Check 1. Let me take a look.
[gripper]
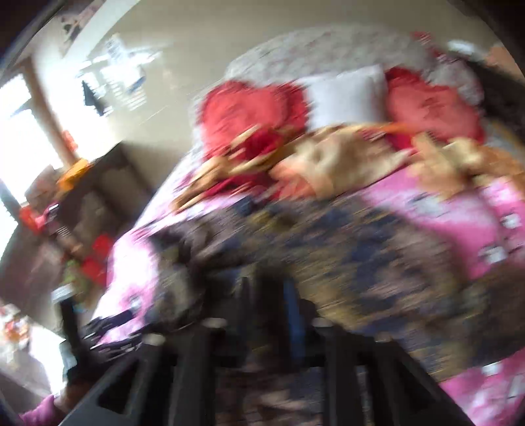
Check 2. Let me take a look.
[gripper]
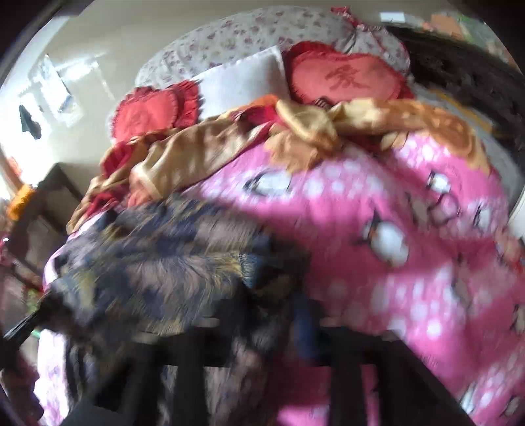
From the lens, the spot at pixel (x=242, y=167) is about 9.4 in away.
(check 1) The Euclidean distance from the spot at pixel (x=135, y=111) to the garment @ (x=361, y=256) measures 62.5 in.
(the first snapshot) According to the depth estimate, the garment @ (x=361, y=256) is 7.1 in from the camera.
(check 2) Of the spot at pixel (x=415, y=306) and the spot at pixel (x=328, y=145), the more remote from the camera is the spot at pixel (x=328, y=145).
